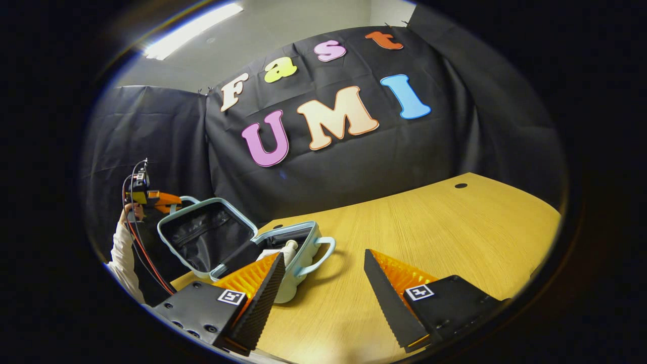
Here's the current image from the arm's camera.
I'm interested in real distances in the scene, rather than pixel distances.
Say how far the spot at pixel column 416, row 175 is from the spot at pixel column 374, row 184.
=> About 0.217 m.
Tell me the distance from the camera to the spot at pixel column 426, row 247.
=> About 0.268 m.
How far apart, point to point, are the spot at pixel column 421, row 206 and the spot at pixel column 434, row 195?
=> About 0.105 m.
